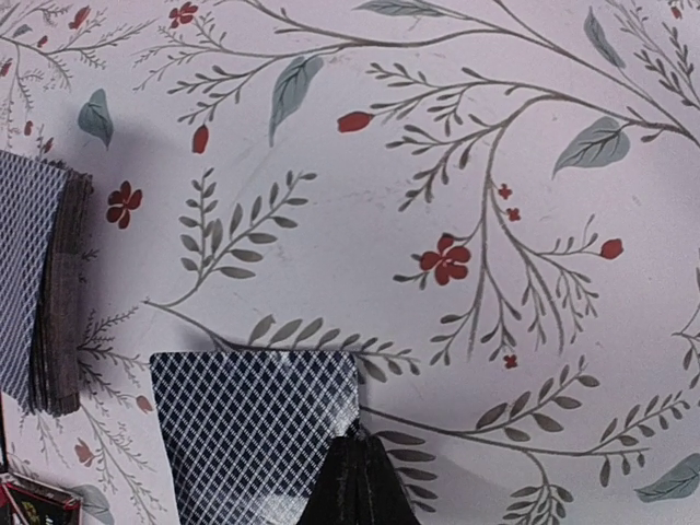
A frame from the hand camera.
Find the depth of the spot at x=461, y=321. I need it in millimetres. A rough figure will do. 95 mm
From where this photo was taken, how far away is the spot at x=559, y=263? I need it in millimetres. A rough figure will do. 92 mm
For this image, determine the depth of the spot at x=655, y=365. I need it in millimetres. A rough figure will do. 85 mm
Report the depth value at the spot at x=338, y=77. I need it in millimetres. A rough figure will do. 105 mm
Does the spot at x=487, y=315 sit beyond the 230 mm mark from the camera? no
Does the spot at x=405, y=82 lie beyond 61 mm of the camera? yes
